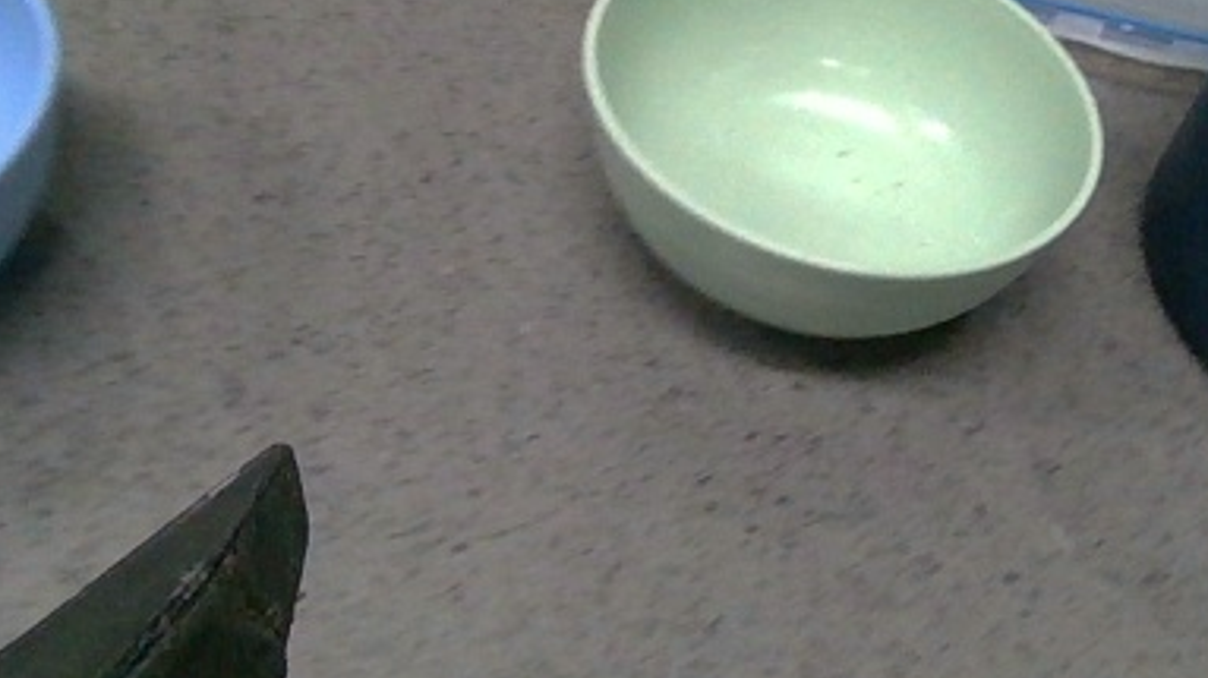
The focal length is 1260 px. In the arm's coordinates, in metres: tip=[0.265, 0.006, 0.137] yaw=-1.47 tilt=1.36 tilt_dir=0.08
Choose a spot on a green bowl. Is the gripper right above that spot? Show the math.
Green bowl: at (843, 137)
Going straight down, the gripper lands: below the picture
Offset right in the picture ≈ 0.056 m
Offset up in the picture ≈ 0.240 m
Picture right, in the arm's axes = (cos(yaw), sin(yaw)) = (cos(-1.47), sin(-1.47)) = (0.101, -0.995)
Picture up, in the arm's axes = (-sin(yaw), cos(yaw)) = (0.995, 0.101)
Move = offset right × picture right + offset up × picture up = 0.056 × (0.101, -0.995) + 0.240 × (0.995, 0.101) = (0.244, -0.031) m
New position = tip + move = (0.265, 0.006) + (0.244, -0.031) = (0.509, -0.025) m
Length of the move = √(0.244² + (-0.031)²) = 0.246 m
Lined up (within 0.02 m)? 0.246 ≥ 0.02, so no
